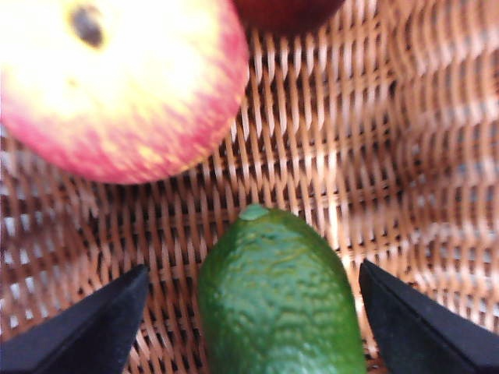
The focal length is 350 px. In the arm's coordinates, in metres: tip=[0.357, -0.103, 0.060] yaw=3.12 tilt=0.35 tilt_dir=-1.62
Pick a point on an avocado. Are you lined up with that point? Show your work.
Avocado: at (277, 299)
Where the gripper would land: (258, 272)
Offset right in the image ≈ 0.005 m
Offset up in the image ≈ -0.002 m
Image right, in the arm's axes = (cos(yaw), sin(yaw)) = (cos(3.12), sin(3.12)) = (-1.000, 0.022)
Image up, in the arm's axes = (-sin(yaw), cos(yaw)) = (-0.022, -1.000)
Move = offset right × image right + offset up × image up = 0.005 × (-1.000, 0.022) + (-0.002) × (-0.022, -1.000) = (-0.005, 0.002) m
Target = tip + move = (0.357, -0.103) + (-0.005, 0.002) = (0.352, -0.101) m
Length of the move = √((-0.005)² + 0.002²) = 0.005 m
Lined up (within 0.02 m)? 0.005 < 0.02, so yes
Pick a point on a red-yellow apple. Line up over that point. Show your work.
Red-yellow apple: at (118, 86)
Where the gripper would land: (258, 272)
Offset right in the image ≈ -0.031 m
Offset up in the image ≈ 0.052 m
Image right, in the arm's axes = (cos(yaw), sin(yaw)) = (cos(3.12), sin(3.12)) = (-1.000, 0.022)
Image up, in the arm's axes = (-sin(yaw), cos(yaw)) = (-0.022, -1.000)
Move = offset right × image right + offset up × image up = -0.031 × (-1.000, 0.022) + 0.052 × (-0.022, -1.000) = (0.030, -0.053) m
Target = tip + move = (0.357, -0.103) + (0.030, -0.053) = (0.387, -0.156) m
Length of the move = √(0.030² + (-0.053)²) = 0.061 m
Lined up to begin with (within 0.02 m)? 0.061 ≥ 0.02, so no
